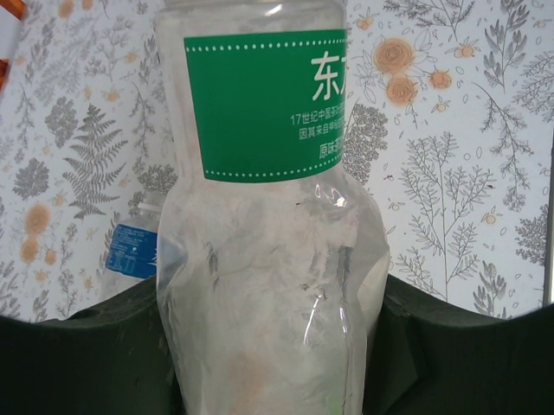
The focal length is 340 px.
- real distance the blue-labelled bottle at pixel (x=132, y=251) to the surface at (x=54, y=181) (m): 0.216
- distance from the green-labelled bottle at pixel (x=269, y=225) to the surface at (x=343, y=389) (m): 0.046
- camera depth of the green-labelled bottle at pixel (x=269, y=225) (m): 0.072
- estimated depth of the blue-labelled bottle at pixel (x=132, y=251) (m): 0.330
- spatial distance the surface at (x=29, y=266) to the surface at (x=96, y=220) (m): 0.115
